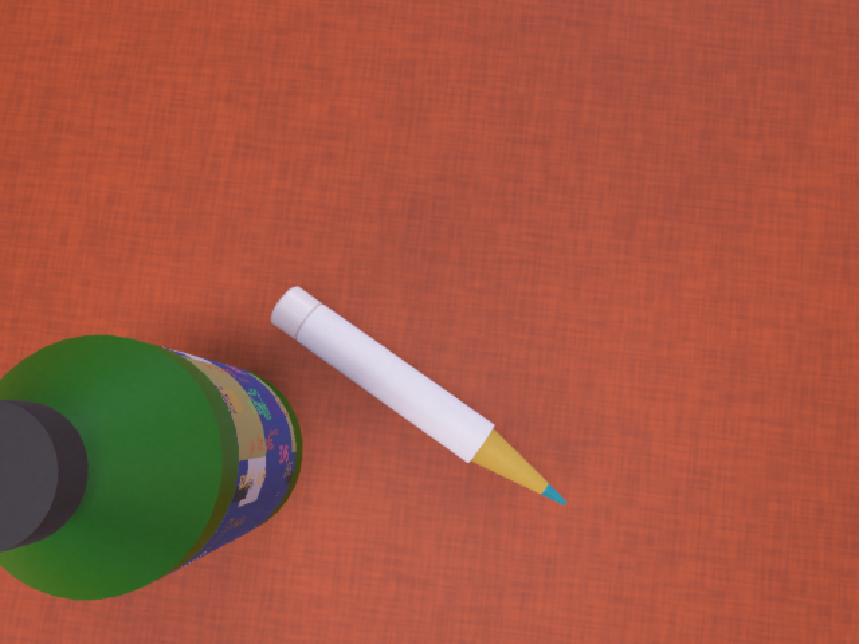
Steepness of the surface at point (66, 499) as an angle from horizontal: 90°
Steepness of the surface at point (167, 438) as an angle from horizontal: 58°
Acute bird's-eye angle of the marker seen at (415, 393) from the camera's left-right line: 35°
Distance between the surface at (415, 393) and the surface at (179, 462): 118mm
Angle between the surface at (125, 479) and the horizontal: 58°
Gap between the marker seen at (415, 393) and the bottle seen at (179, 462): 19mm
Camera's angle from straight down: 8°
